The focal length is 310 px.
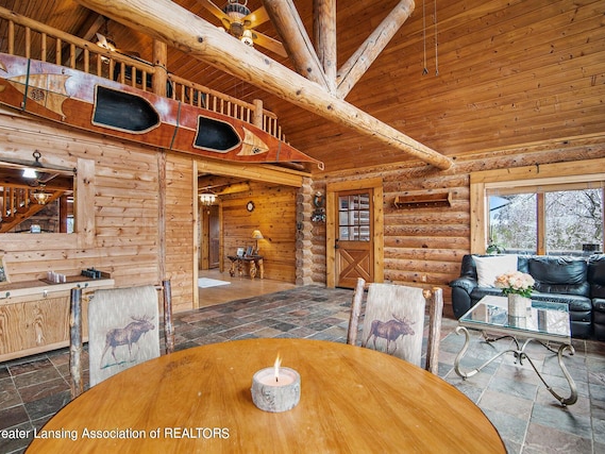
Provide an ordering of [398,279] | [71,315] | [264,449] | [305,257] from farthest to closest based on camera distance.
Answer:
1. [305,257]
2. [398,279]
3. [71,315]
4. [264,449]

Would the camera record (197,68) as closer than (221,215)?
Yes

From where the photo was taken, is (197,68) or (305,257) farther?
(305,257)

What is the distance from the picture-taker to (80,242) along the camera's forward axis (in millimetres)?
3772

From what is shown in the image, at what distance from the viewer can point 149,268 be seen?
4453 millimetres

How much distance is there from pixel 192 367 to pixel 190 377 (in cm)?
9

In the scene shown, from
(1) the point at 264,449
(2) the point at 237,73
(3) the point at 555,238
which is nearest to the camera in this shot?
(1) the point at 264,449

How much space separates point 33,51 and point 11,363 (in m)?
5.95

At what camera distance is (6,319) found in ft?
9.15

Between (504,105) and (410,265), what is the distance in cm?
293

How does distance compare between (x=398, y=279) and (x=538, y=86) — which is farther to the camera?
(x=398, y=279)

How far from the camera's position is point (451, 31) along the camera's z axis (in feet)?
13.2

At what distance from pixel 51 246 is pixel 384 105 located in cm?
511

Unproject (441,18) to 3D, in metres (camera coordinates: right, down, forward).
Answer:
(1.74, -2.60, 3.94)

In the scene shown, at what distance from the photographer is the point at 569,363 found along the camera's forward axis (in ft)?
10.0

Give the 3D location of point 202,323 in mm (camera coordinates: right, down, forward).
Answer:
(-1331, 1285, 4074)

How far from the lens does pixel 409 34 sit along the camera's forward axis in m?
4.22

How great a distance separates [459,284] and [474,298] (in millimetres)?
247

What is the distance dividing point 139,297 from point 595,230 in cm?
608

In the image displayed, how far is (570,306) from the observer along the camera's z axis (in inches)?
146

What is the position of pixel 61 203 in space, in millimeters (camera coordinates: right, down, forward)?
(-4029, -387, 5051)

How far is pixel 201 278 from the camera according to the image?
26.7 feet

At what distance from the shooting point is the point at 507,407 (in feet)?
7.50
